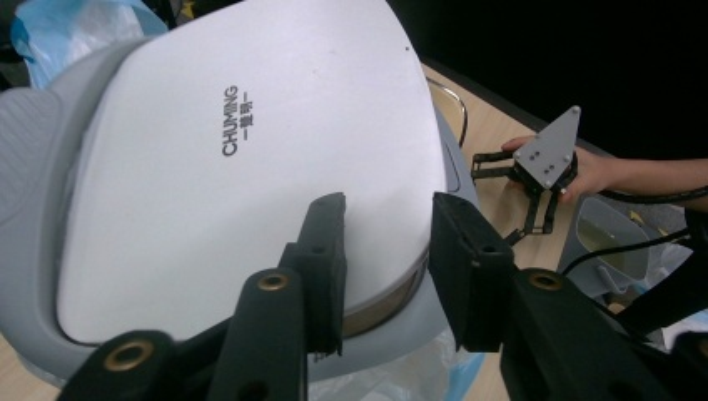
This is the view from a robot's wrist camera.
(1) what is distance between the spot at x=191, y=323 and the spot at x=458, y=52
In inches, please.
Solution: ~65.6 in
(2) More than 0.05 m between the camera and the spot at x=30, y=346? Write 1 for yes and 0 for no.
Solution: 1
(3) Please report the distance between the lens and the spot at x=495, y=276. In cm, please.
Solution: ~7.2 cm
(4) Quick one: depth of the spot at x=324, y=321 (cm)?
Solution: ~7.4 cm
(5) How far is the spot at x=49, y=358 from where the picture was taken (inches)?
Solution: ~4.0 in
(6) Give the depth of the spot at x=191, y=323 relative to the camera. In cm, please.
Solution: ~10.0 cm
